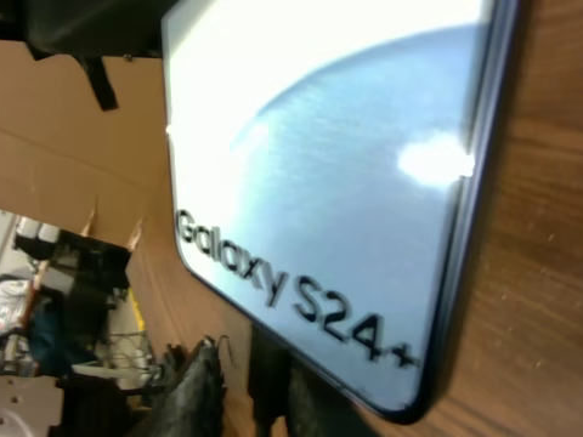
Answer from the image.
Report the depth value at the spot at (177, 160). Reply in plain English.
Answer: Roughly 9.1 cm.
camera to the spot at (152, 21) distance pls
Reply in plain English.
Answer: Approximately 8.8 cm.
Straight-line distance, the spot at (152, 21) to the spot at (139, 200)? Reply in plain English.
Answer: Approximately 84.9 cm.
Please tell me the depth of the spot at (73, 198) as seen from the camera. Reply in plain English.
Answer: Roughly 80.4 cm.
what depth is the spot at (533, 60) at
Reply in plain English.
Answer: Looks like 27.4 cm.
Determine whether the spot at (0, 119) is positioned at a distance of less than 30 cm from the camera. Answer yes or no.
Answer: no
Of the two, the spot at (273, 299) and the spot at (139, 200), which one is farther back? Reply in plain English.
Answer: That's the spot at (139, 200).
